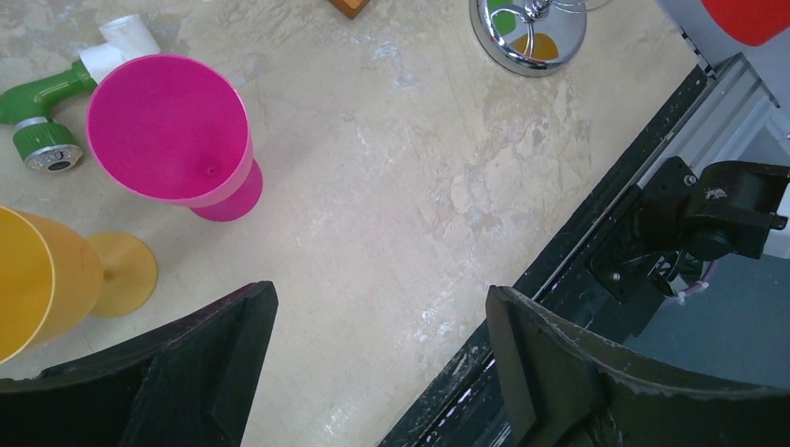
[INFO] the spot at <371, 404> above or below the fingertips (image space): below
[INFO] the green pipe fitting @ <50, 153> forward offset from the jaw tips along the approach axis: 17.4 centimeters
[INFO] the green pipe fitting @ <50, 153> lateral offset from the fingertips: left 27.1 centimeters
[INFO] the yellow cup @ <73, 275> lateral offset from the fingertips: left 17.4 centimeters
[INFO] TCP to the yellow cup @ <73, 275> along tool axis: 4.6 centimeters
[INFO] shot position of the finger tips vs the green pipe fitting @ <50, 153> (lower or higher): lower
